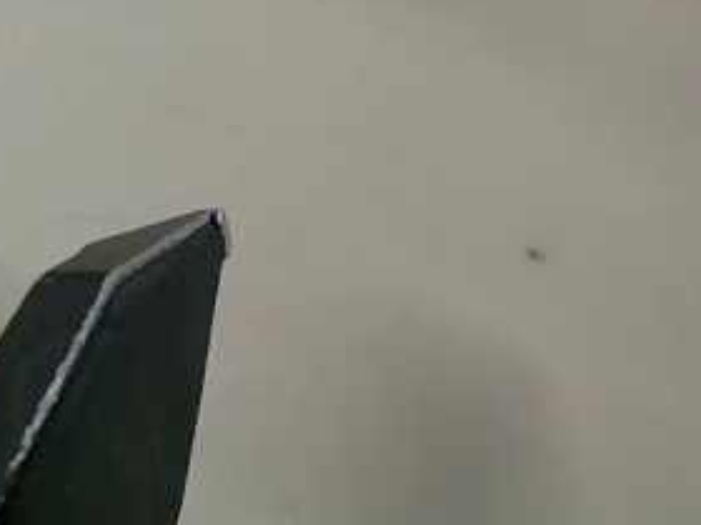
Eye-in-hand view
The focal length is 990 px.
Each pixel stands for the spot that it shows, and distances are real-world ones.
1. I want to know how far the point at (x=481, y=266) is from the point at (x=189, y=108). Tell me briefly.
It comes to 54 mm.
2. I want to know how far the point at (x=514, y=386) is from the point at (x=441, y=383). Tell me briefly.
It comes to 11 mm.
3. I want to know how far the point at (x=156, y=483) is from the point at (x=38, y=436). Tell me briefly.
It comes to 19 mm.
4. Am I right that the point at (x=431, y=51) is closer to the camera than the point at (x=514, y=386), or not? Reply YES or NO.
NO.
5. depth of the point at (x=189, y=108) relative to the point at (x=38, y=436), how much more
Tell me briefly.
Roughly 99 mm.
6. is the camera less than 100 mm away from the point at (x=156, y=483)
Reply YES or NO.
YES.
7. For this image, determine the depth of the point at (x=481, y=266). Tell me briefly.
It's 161 mm away.
